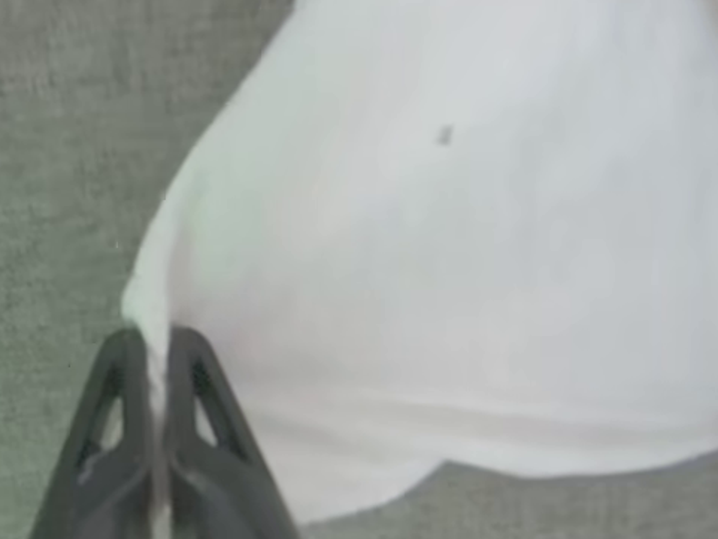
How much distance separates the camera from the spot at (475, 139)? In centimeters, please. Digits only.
12.2

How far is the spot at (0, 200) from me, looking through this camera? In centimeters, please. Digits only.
11.5

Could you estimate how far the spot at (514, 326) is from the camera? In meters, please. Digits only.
0.135

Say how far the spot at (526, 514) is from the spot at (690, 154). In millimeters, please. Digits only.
74

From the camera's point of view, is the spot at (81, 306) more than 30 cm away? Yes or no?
No.

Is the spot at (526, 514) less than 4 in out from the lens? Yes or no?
No.

